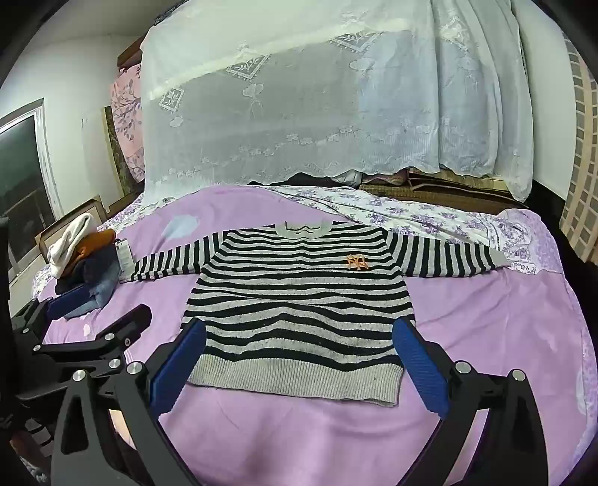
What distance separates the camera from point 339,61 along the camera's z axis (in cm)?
60.8

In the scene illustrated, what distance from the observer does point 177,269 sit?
0.48 m

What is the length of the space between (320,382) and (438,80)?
897 mm

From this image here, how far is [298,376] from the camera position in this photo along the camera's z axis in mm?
276

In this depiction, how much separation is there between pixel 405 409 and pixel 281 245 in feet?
1.47

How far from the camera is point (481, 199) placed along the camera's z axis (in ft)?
2.11

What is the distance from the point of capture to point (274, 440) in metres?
0.20

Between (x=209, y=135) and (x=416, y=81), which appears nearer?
(x=416, y=81)

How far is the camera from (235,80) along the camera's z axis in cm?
74.4

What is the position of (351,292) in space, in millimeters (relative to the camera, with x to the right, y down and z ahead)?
(90, 68, 402)

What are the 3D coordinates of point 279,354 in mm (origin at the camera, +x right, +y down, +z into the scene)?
(-30, 140, 299)

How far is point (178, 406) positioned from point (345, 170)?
0.88 metres

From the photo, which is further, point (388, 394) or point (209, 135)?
point (209, 135)

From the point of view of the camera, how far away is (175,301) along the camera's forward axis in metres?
0.41

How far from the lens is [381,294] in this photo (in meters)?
0.39

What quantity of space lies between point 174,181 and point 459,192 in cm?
132.1

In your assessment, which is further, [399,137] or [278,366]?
[399,137]
